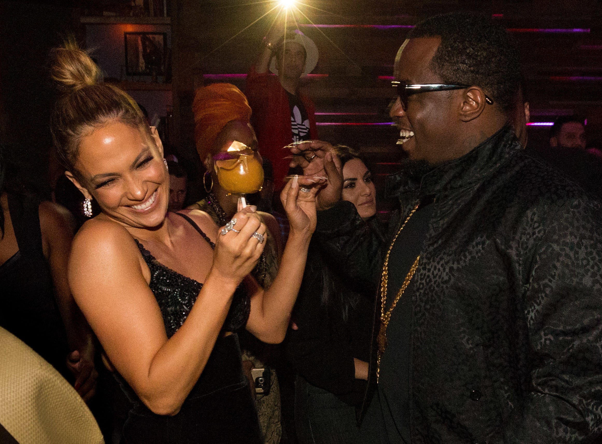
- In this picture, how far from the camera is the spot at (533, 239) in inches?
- 33.8 inches
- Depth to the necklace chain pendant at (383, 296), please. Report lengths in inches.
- 42.2 inches
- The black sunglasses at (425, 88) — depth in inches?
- 39.9 inches
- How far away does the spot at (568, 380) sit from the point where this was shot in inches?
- 32.1 inches
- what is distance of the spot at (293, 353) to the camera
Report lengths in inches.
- 50.5 inches
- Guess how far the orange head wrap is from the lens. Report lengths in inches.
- 66.6 inches
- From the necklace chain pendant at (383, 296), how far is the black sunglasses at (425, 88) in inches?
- 12.5 inches
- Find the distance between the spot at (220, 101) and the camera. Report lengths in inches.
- 67.3 inches
